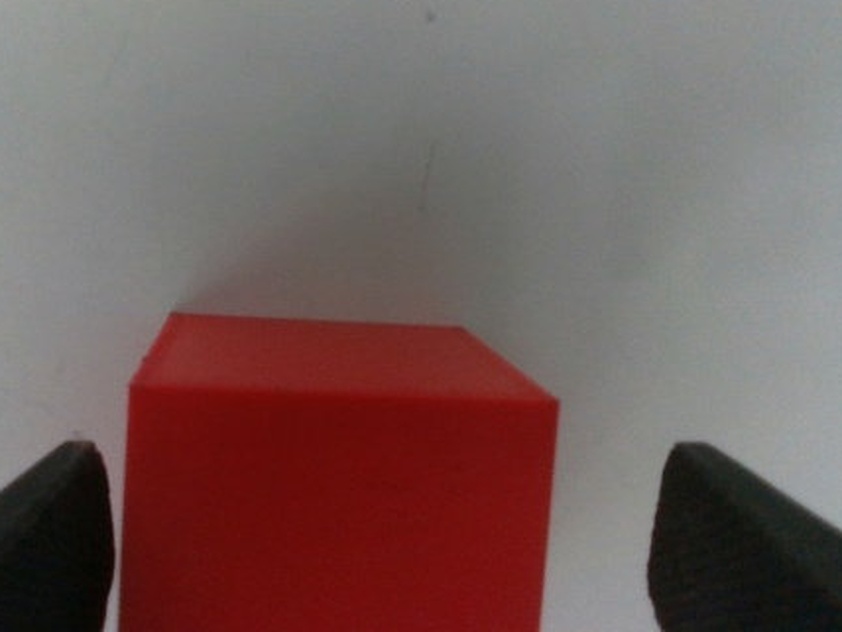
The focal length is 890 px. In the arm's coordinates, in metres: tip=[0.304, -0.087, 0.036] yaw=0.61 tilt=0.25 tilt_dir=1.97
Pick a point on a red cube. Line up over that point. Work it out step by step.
Red cube: pixel (339, 475)
Where the gripper would land: (384, 513)
Gap right in the picture ≈ -0.006 m
Gap up in the picture ≈ 0.012 m
Picture right, in the arm's axes = (cos(yaw), sin(yaw)) = (cos(0.61), sin(0.61)) = (0.820, 0.573)
Picture up, in the arm's axes = (-sin(yaw), cos(yaw)) = (-0.573, 0.820)
Move = gap right * picture right + gap up * picture up = -0.006 * (0.820, 0.573) + 0.012 * (-0.573, 0.820) = (-0.012, 0.006) m
Target = tip + move = (0.304, -0.087) + (-0.012, 0.006) = (0.292, -0.081) m
Distance to move = sqrt((-0.012)^2 + 0.006^2) = 0.013 m
Lined up before the move (within 0.02 m)? 0.013 < 0.02, so yes
